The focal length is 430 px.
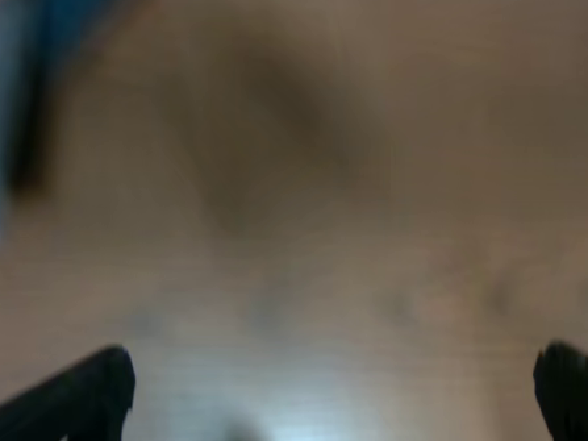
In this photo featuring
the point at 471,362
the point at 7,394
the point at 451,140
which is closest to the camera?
the point at 7,394

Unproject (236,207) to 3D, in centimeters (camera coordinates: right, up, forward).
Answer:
(-4.8, 1.1, 36.8)

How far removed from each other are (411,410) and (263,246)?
182mm

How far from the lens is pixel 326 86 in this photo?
398 millimetres

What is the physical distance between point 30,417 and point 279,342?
290 mm

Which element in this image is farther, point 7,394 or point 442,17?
point 442,17

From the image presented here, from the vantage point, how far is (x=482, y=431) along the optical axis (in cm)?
34.5

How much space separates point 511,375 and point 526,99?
271 millimetres

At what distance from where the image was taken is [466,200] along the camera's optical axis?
1.268 ft

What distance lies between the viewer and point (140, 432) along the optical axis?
0.329 metres

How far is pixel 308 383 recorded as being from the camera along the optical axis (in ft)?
1.129

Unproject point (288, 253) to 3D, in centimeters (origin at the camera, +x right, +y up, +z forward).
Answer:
(-0.4, -2.8, 36.4)

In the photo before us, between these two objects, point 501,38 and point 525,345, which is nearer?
point 525,345

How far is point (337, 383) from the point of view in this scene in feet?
1.135

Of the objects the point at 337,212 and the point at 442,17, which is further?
the point at 442,17

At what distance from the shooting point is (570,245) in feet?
1.267

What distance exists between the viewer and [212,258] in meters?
0.358

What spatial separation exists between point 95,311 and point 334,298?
187 mm

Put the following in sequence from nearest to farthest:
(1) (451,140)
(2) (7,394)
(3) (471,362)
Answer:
(2) (7,394), (3) (471,362), (1) (451,140)

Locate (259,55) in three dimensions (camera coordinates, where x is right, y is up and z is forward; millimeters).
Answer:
(-31, 152, 398)

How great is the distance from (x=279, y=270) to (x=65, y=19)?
251mm

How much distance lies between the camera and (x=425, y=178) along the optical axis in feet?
1.272

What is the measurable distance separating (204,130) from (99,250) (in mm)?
130
